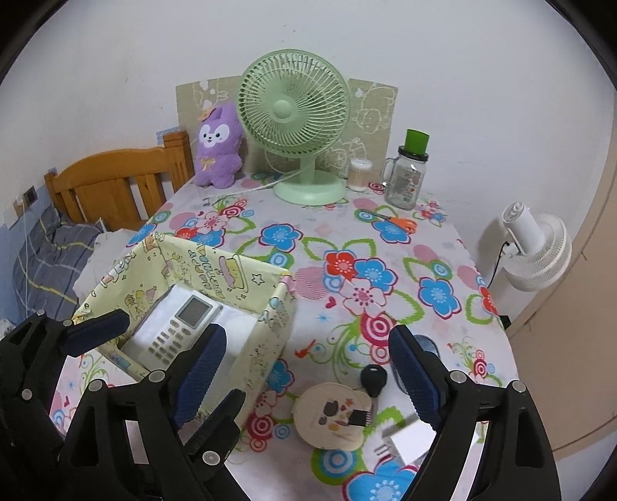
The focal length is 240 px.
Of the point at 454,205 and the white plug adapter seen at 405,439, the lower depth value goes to the white plug adapter seen at 405,439.
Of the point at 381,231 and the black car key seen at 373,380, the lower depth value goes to the black car key seen at 373,380.
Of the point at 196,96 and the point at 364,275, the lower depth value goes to the point at 364,275.
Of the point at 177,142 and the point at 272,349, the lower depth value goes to the point at 272,349.
